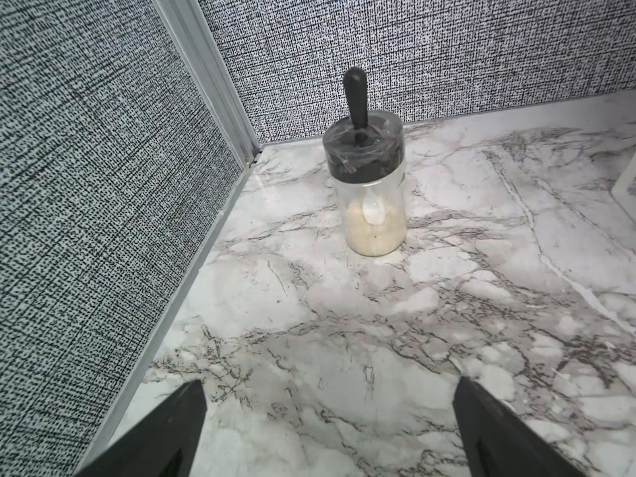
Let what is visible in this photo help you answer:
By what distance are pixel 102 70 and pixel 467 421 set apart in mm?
447

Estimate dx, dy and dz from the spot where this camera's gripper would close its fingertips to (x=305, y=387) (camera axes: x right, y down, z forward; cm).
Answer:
(-1.2, 5.4, 10.6)

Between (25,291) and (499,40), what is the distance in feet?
1.947

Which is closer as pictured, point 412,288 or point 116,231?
point 412,288

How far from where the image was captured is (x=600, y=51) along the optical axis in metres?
0.332

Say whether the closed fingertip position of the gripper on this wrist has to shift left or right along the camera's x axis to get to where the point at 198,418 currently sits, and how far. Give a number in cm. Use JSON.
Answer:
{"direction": "left", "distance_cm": 4.4}

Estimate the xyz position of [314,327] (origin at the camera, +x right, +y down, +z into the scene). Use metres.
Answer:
(-0.003, 0.072, 0.229)

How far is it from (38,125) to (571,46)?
0.611 meters

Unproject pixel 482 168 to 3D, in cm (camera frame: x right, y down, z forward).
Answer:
(18.6, -7.4, 29.7)

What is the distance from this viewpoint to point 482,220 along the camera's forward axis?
0.832 ft

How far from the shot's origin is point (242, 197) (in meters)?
0.389

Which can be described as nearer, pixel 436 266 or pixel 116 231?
pixel 436 266

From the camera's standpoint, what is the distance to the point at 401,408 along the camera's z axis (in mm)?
177

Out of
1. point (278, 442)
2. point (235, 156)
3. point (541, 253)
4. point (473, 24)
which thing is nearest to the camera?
point (278, 442)

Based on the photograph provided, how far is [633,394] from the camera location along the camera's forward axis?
151 millimetres

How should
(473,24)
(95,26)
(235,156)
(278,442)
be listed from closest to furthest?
(278,442) < (95,26) < (473,24) < (235,156)

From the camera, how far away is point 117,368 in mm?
300

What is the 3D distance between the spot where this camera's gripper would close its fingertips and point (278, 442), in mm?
123

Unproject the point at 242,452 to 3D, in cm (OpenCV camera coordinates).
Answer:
(-5.3, 13.9, 18.4)

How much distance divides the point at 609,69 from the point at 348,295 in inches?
17.74

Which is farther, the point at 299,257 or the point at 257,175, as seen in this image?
the point at 257,175

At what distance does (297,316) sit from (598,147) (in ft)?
1.154

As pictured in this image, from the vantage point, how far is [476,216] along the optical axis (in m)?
0.259

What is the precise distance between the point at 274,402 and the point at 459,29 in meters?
0.459

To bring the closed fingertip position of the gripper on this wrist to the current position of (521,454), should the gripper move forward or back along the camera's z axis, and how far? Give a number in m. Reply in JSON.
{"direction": "back", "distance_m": 0.034}

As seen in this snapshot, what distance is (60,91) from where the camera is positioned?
28.2 centimetres

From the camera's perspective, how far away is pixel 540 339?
0.181 metres
